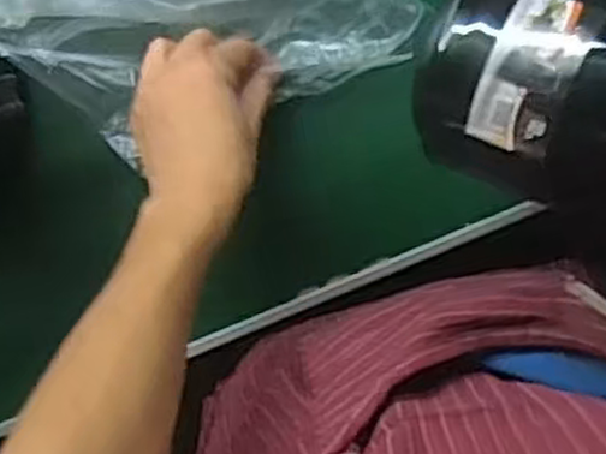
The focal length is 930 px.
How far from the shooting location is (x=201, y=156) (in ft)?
1.770

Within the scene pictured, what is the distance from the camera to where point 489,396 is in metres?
0.470

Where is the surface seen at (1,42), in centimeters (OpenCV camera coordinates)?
(-19.7, -12.1, 59.1)

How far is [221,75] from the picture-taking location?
0.549m

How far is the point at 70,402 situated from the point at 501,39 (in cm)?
25.9

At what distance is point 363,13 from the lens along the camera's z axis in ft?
2.031

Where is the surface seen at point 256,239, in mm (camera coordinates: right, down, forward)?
(-35, 8, 682)

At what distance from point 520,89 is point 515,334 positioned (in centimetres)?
12.8

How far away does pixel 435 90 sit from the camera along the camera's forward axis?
1.558ft

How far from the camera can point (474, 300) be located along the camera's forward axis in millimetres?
512

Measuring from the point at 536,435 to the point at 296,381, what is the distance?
0.515 feet

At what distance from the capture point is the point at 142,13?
0.604m

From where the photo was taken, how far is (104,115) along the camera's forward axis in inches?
24.96

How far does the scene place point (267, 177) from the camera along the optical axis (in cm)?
67.4

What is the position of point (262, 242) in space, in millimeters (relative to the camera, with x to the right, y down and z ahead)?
(-31, 10, 680)
